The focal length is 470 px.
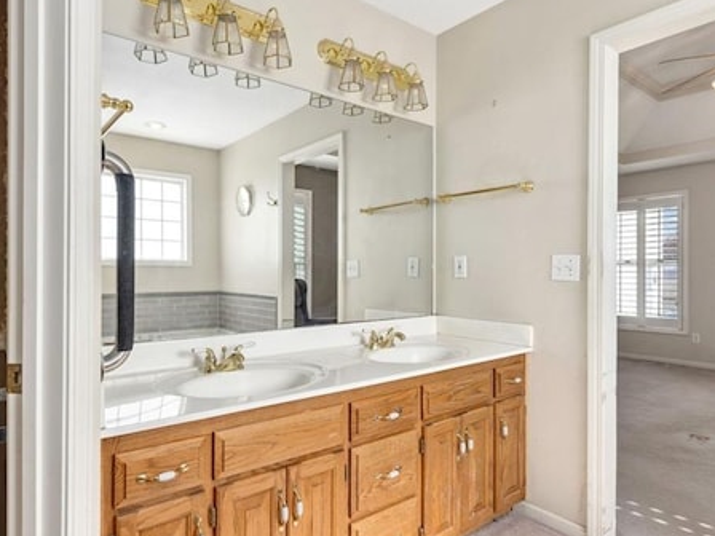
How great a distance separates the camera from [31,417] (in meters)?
0.80

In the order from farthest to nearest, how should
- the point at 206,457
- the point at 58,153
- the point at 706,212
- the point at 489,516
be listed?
the point at 706,212
the point at 489,516
the point at 206,457
the point at 58,153

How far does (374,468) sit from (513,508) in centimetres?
106

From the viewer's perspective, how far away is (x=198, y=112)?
1.86m

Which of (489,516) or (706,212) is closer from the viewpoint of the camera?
(489,516)

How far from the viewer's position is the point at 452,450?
188 centimetres

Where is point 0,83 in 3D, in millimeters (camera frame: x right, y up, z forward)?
(-1367, 705, 1712)

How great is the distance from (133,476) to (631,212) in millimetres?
6947

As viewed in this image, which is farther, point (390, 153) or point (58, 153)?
point (390, 153)

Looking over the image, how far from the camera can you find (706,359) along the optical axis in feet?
19.4

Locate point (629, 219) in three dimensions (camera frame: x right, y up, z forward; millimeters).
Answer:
(3618, 647, 6530)

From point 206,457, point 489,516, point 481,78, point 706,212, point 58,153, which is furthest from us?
point 706,212

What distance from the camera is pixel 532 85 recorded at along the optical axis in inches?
89.8

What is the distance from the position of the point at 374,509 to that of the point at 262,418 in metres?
0.59

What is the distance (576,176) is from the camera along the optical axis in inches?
83.0

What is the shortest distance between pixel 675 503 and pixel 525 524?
0.86m

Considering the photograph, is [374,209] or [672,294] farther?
[672,294]

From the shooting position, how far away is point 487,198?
2453 mm

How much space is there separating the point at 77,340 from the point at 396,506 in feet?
4.26

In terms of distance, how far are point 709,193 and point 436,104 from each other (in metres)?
4.92

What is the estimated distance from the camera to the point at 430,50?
8.76 ft

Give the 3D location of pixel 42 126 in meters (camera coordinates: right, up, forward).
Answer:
(-0.56, 0.25, 0.79)

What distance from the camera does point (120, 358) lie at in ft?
3.28
